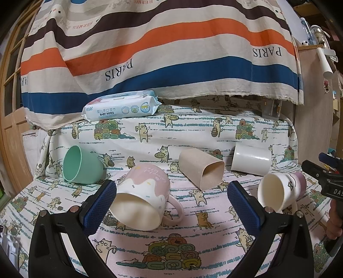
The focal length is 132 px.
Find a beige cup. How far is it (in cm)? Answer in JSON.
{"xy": [201, 171], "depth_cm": 25.1}
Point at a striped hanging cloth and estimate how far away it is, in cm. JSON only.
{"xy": [171, 53], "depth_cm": 31.5}
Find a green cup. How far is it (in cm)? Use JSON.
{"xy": [81, 166], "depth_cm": 23.5}
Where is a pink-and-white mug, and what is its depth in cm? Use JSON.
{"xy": [141, 197], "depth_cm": 14.8}
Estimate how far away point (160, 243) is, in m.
0.15
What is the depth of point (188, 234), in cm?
16.4
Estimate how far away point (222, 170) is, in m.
0.29
